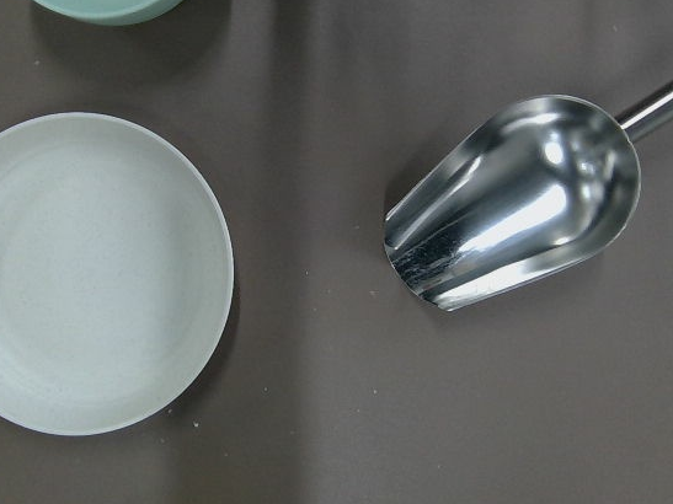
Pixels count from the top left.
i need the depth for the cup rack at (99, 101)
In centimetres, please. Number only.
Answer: Not in the image.
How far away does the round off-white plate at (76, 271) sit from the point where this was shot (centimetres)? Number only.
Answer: 36.9
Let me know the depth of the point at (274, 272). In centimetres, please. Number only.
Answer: 36.7
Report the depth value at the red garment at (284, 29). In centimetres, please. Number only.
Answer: Not in frame.
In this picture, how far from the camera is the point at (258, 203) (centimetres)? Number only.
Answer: 36.7
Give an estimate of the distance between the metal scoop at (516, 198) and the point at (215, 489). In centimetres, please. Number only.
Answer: 26.3
